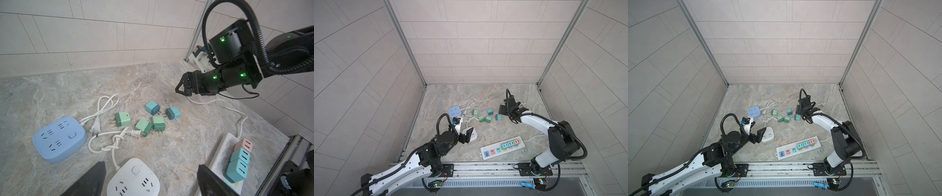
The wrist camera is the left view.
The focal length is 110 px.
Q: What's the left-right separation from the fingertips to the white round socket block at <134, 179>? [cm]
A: left by 3.7 cm
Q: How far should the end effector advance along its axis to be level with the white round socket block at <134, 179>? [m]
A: around 0.091 m
